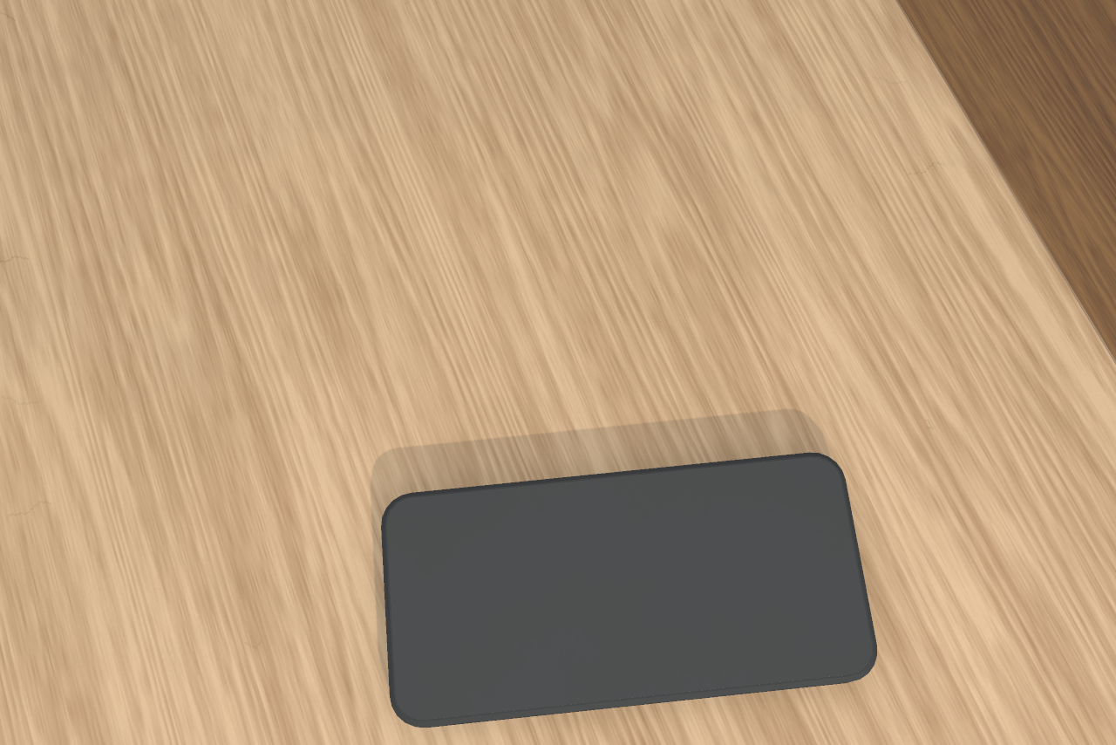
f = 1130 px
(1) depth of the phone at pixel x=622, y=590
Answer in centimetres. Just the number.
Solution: 33
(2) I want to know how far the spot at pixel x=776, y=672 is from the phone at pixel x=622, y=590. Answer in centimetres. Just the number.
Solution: 5
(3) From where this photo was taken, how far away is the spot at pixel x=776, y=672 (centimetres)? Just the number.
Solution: 33
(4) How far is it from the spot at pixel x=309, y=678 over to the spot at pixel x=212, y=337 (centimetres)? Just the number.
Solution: 12
